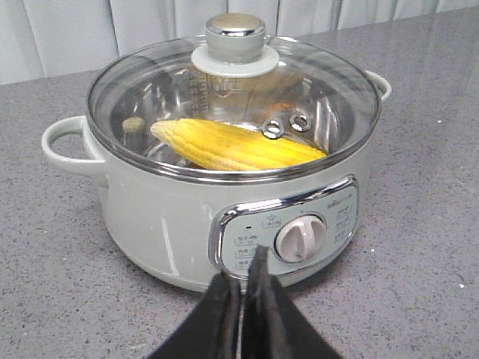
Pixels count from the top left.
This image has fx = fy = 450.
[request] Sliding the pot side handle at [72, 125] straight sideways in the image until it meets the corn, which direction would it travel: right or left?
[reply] Right.
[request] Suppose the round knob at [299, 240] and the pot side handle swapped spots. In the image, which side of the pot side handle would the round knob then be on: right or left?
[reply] Left.
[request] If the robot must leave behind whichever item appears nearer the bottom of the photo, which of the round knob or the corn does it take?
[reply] The corn.
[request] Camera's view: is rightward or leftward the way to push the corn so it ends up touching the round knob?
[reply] Rightward.
